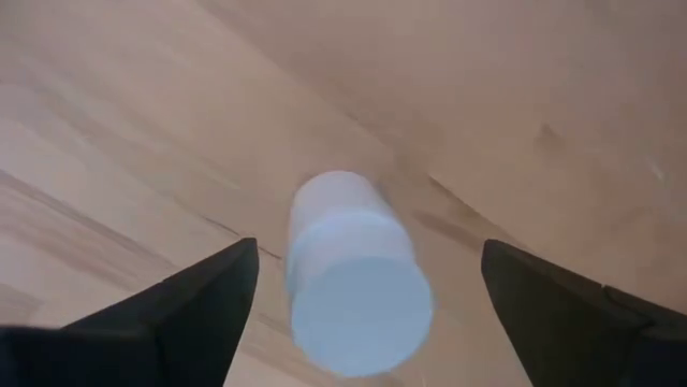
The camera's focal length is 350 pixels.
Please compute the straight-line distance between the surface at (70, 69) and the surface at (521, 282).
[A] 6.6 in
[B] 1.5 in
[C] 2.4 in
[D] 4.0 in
[A]
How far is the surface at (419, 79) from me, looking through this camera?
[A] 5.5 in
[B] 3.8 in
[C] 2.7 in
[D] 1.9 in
[A]
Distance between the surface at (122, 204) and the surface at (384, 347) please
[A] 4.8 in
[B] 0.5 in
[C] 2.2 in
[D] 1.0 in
[A]
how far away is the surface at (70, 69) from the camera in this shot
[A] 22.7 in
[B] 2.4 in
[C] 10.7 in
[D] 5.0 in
[D]
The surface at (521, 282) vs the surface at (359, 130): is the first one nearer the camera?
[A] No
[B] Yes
[B]
